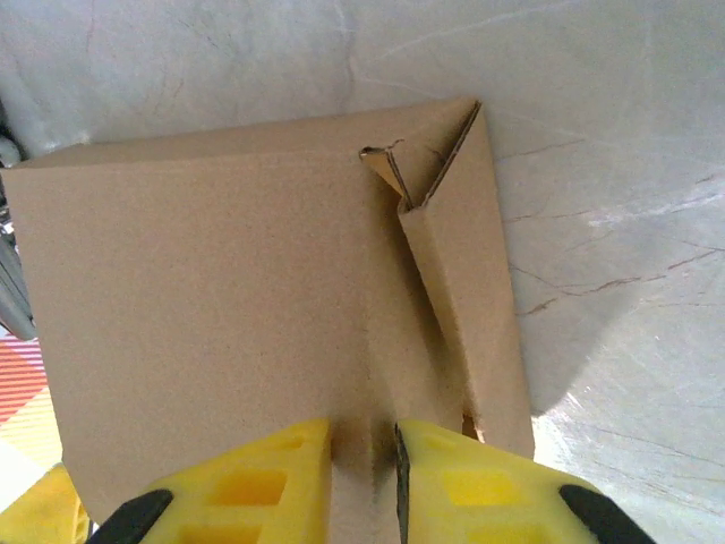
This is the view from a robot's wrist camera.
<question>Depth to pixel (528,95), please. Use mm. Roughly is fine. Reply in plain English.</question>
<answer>91 mm.</answer>
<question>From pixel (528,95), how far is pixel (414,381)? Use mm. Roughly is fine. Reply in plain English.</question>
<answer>Close to 65 mm.</answer>
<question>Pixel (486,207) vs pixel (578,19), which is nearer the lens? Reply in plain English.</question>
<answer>Pixel (578,19) is nearer the lens.</answer>
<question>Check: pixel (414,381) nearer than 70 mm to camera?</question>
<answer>no</answer>
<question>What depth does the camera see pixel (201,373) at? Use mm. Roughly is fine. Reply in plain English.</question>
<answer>The depth is 124 mm.</answer>
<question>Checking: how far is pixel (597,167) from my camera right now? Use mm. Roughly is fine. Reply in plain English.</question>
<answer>It's about 93 mm away.</answer>
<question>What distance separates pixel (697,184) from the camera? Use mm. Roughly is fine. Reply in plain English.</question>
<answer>Close to 85 mm.</answer>
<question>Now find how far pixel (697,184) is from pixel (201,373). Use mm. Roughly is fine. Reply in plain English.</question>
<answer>The distance is about 125 mm.</answer>
